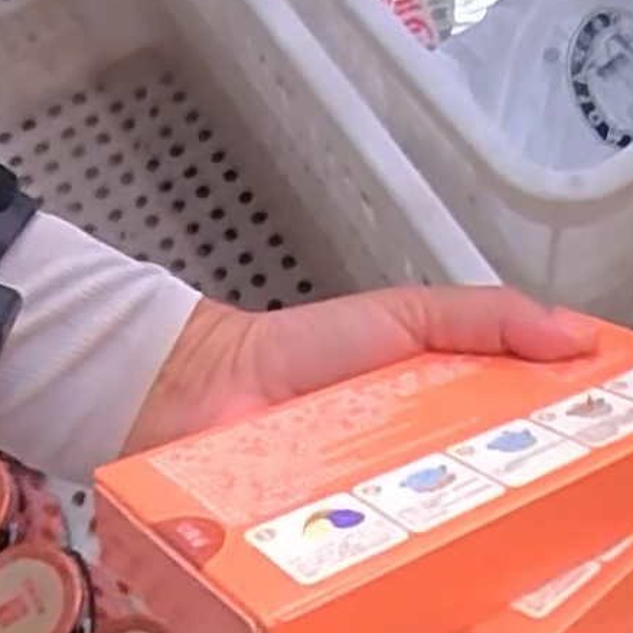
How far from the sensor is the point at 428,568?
0.231 metres

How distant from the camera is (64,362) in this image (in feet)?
1.002

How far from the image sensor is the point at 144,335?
31.4cm

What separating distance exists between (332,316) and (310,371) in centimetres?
2.0

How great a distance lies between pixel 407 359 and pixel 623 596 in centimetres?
8.9

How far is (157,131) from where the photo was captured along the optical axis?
852mm

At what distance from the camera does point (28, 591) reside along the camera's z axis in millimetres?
601

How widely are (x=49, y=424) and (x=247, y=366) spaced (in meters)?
0.053

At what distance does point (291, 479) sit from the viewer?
26.3 cm

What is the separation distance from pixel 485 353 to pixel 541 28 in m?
0.334

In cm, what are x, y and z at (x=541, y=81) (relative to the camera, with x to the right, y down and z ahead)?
(12.4, -12.9, 59.6)

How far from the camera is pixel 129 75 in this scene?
2.899ft

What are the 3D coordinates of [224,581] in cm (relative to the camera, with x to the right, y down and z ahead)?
(-1.7, 5.0, 22.8)

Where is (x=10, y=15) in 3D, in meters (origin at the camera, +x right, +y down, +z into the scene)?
(-0.220, -0.218, 0.808)

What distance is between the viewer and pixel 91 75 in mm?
890

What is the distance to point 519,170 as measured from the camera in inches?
18.17
